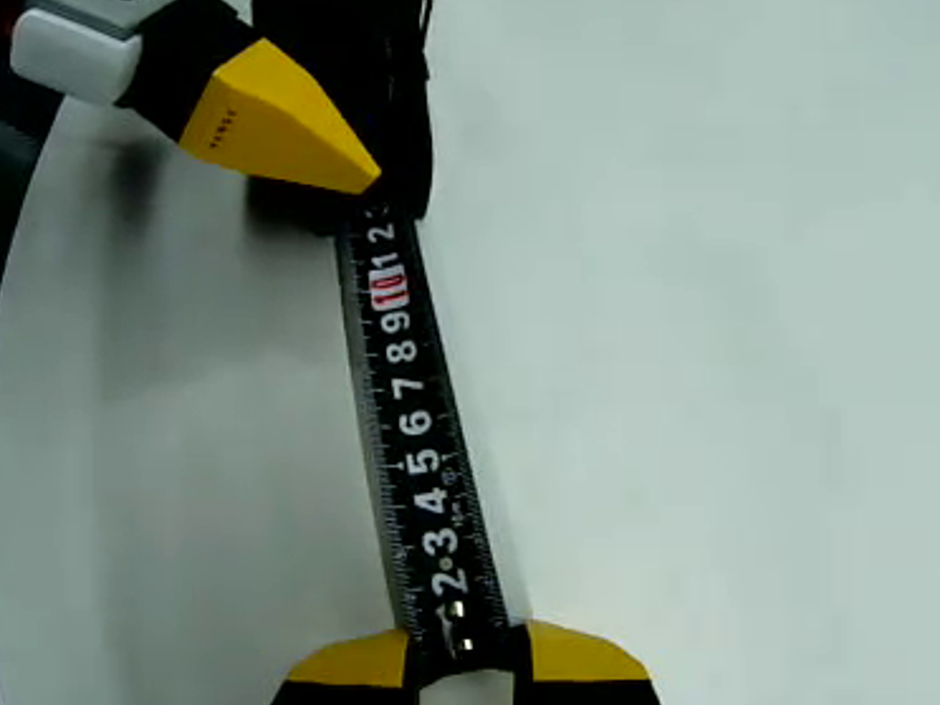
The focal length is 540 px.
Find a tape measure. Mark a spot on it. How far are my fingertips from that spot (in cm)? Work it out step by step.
Where the fingertips would meet: pixel (484, 605), depth ≈ 12.5 cm
Tape measure: pixel (448, 602), depth ≈ 10.7 cm
Forward = object depth - fingertip depth = 10.7 - 12.5 = -1.8 cm
Right of the fingertips ≈ -0.8 cm
Down from the fingertips ≈ -1.0 cm
Distance = √(forward² + right² + down²) = √((-1.8)² + (-0.8)² + (-1.0)²) = 2.2 cm
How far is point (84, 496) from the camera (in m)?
0.132
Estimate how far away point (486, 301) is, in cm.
15.3
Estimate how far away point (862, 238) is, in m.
0.164
